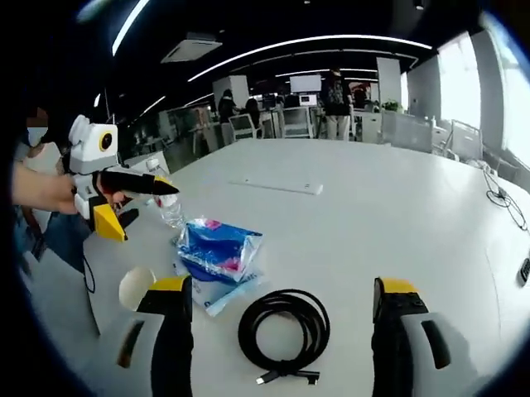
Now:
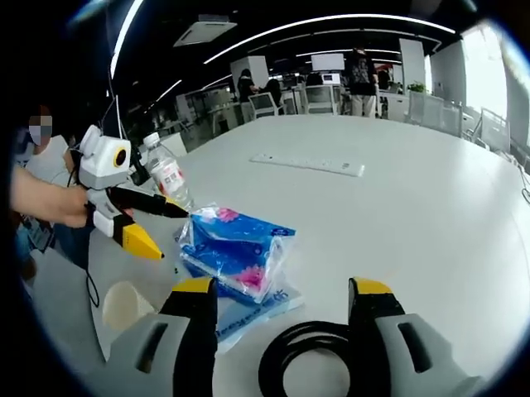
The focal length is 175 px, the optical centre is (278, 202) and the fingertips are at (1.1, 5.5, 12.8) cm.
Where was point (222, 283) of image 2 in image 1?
[210, 270]
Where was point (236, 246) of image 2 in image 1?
[220, 245]
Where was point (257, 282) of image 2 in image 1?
[237, 267]
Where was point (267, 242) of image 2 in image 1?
[242, 240]
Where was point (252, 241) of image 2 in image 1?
[233, 239]
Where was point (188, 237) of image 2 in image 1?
[184, 240]
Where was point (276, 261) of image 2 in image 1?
[249, 253]
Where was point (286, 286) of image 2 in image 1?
[257, 270]
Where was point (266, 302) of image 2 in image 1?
[242, 281]
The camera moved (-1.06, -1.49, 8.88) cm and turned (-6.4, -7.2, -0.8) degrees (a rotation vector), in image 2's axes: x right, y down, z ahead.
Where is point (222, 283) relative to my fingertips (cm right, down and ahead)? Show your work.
Match in image 1: (210, 270)
Lens distortion: large, but it mostly cancels out here
Without the rotation = (210, 270) rotated by (6.4, 7.2, 0.8) degrees = (235, 245)
Parallax in y = 245 - 283 = -38 px
Pixels from centre = 245 - 202 = 43 px
Depth = (focal length · move down - pixels from centre · move ahead) / parallax = (175 · (-1.49) - 43 · 8.88) / (-38) = (-260.75 - 381.84) / (-38) = -642.59 / (-38) = 16.9 cm
Right of the camera ≈ -6.1 cm
Down from the camera ≈ 8.8 cm
From the fingertips = (right, down, depth) - fingertips = (-6.1, 8.8, 16.9) - (1.1, 5.5, 12.8) = (-7.2, 3.3, 4.1) cm
Between the fingers? no
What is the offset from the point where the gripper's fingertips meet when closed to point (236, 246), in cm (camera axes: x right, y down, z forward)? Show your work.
Match in image 1: (220, 245)
Lens distortion: small
Without the rotation = (220, 245) rotated by (6.4, 7.2, 0.8) degrees = (244, 223)
Parallax in y = 223 - 246 = -23 px
Pixels from centre = 223 - 202 = 21 px
Depth = (focal length · move down - pixels from centre · move ahead) / parallax = (175 · (-1.49) - 21 · 8.88) / (-23) = (-260.75 - 186.48) / (-23) = -447.23 / (-23) = 19.4 cm
Right of the camera ≈ -4.8 cm
Down from the camera ≈ 5.1 cm
From the fingertips = (right, down, depth) - fingertips = (-4.8, 5.1, 19.4) - (1.1, 5.5, 12.8) = (-5.9, -0.4, 6.6) cm
Between the fingers? no
